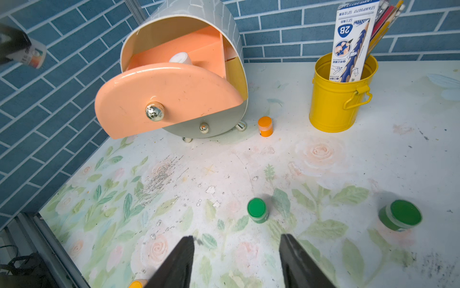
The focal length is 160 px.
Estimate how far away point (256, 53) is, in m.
0.58
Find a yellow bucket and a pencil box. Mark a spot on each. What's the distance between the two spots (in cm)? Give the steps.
Yellow bucket: pixel (335, 99), depth ≈ 29.0 cm
Pencil box: pixel (353, 42), depth ≈ 25.0 cm
Difference in the image plane ≈ 7.1 cm
Depth difference = 29.0 − 25.0 = 4.0 cm
Straight-line distance = √(difference in the image plane² + depth difference²) = √(7.1² + 4.0²) = 8.1 cm
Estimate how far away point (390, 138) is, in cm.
31.2
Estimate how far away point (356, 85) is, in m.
0.26
